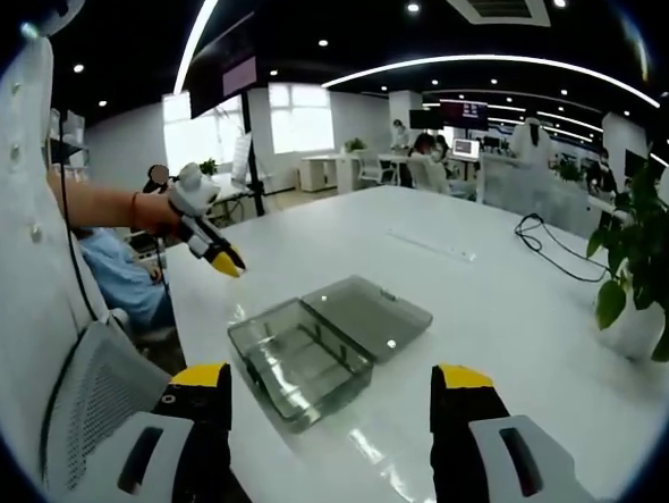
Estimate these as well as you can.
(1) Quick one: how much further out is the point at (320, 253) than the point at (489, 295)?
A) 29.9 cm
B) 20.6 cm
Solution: B)
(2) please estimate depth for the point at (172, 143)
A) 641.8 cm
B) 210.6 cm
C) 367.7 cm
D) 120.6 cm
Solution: C)
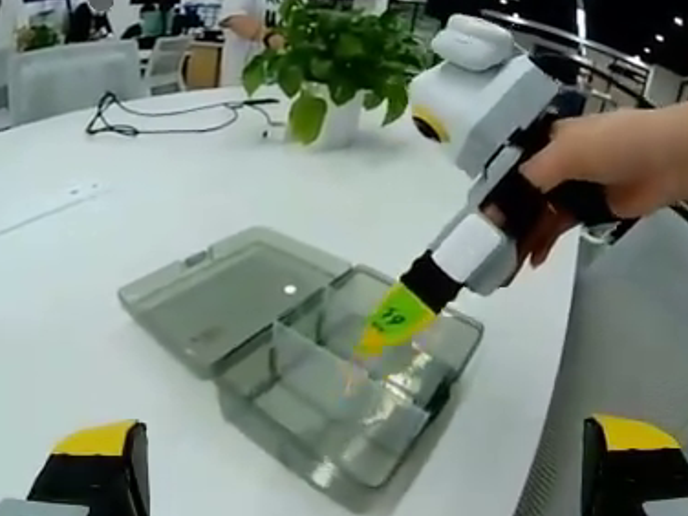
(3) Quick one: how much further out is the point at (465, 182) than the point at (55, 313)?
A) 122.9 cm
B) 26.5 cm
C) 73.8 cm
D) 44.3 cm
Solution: D)
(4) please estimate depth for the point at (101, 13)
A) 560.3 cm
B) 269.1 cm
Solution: B)
